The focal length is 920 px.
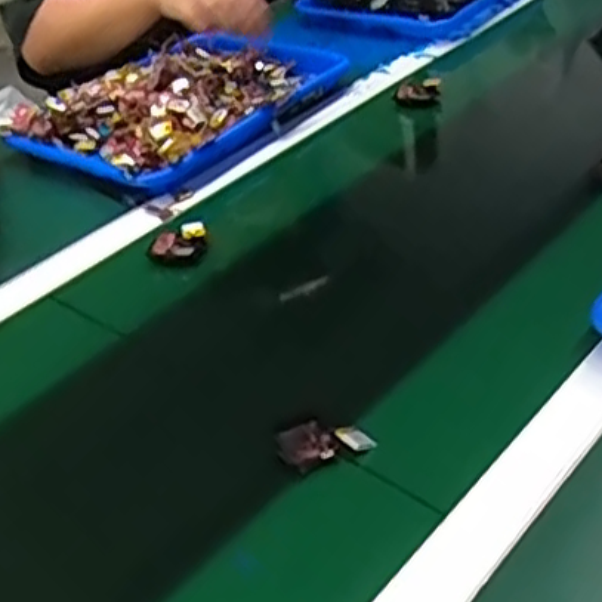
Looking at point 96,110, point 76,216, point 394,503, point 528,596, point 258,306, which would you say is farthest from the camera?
point 258,306

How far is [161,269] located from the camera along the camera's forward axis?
2.575ft

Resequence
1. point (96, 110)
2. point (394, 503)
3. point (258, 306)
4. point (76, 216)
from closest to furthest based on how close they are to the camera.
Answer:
point (394, 503)
point (76, 216)
point (96, 110)
point (258, 306)

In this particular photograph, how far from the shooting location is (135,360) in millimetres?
1383

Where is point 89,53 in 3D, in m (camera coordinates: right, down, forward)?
(-0.251, -0.293, 1.089)

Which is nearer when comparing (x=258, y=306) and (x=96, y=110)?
(x=96, y=110)

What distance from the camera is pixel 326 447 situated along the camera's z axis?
58.3 centimetres

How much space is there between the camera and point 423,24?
3.679 feet

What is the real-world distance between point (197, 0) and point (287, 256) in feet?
1.951

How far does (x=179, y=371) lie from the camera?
138.2cm

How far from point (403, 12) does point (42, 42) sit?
0.451 m

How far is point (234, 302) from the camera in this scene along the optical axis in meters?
1.358

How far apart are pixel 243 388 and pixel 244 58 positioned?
521 mm

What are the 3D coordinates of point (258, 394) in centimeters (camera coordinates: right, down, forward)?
(-6.4, 13.8, 137.4)

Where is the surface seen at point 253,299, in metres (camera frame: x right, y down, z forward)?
(-0.070, -0.002, 1.370)

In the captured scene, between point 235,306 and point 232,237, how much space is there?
405 millimetres

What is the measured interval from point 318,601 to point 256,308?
872 millimetres

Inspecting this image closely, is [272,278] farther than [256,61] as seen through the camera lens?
Yes

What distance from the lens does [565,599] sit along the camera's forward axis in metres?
0.477

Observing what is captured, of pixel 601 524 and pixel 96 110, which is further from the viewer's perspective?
pixel 96 110

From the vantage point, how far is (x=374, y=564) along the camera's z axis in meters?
0.524

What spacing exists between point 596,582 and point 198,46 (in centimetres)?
80.1

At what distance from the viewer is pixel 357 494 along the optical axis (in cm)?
55.8
